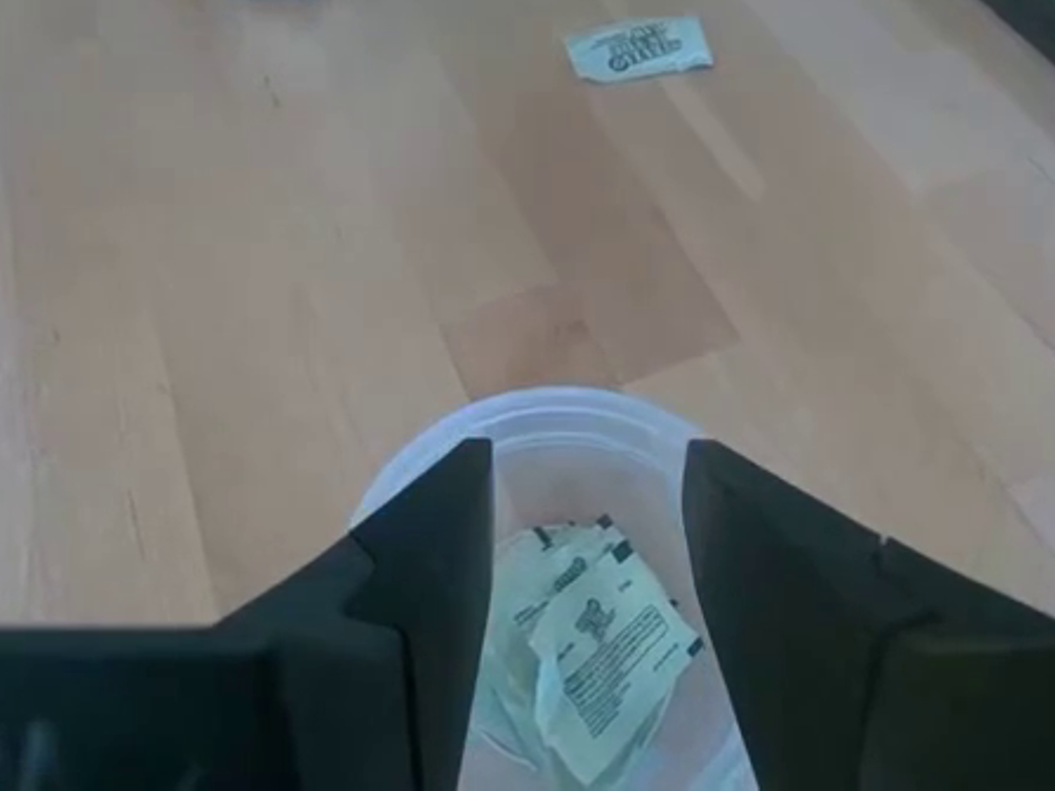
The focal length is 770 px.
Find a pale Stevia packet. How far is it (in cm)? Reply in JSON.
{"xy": [638, 48], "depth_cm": 33.7}
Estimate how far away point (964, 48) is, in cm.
33.2
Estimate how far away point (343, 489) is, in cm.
23.9
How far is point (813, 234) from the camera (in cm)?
28.4
